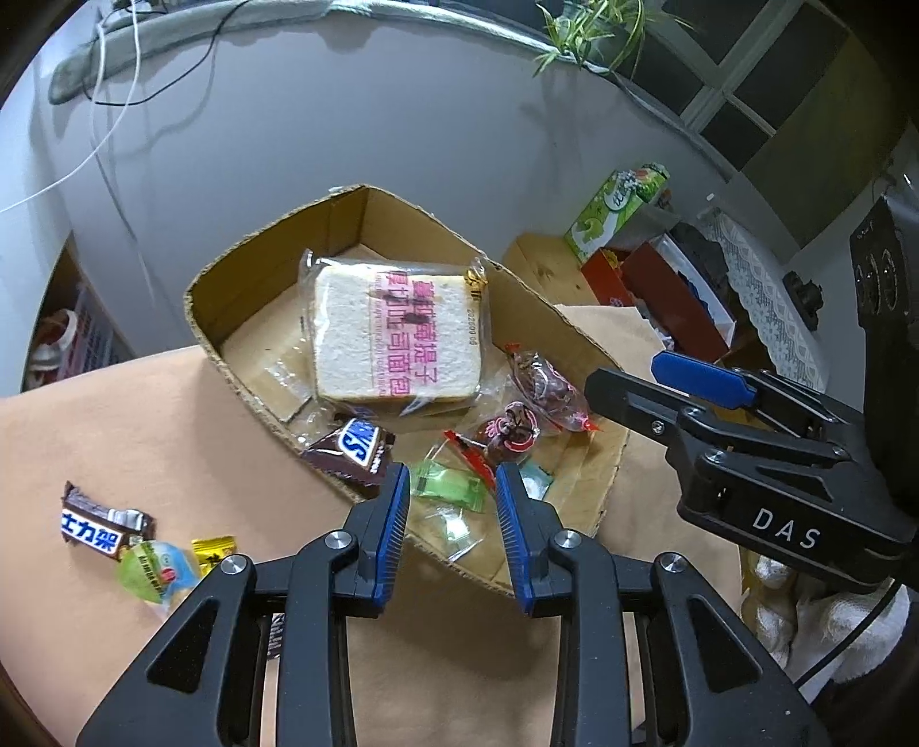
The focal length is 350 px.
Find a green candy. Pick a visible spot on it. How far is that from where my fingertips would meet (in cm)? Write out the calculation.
Where the fingertips would meet: at (452, 473), depth ≈ 13.1 cm
Green candy: at (448, 486), depth ≈ 20.8 cm
Forward = object depth - fingertip depth = 20.8 - 13.1 = 7.7 cm
Right of the fingertips ≈ -0.2 cm
Down from the fingertips ≈ 2.9 cm
Distance = √(forward² + right² + down²) = √(7.7² + (-0.2)² + 2.9²) = 8.2 cm
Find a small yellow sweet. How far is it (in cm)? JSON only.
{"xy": [213, 552], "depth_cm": 14.4}
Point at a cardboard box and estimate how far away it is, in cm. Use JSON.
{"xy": [247, 276], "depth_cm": 19.4}
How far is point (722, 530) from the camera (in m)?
0.07
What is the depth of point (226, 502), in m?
0.17
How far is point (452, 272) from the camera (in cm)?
21.5
